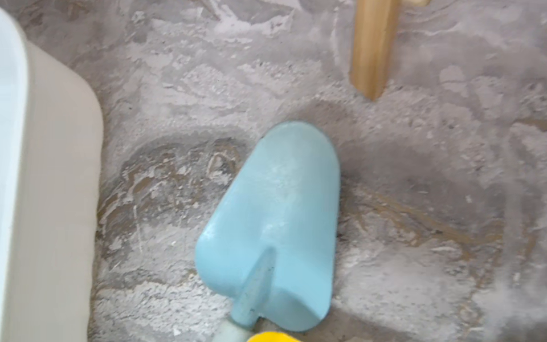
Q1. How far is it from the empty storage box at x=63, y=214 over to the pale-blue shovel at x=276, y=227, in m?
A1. approx. 0.104 metres

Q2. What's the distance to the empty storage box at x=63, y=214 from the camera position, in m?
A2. approx. 0.194 metres

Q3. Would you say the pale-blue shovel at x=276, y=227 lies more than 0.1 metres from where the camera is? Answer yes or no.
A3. yes

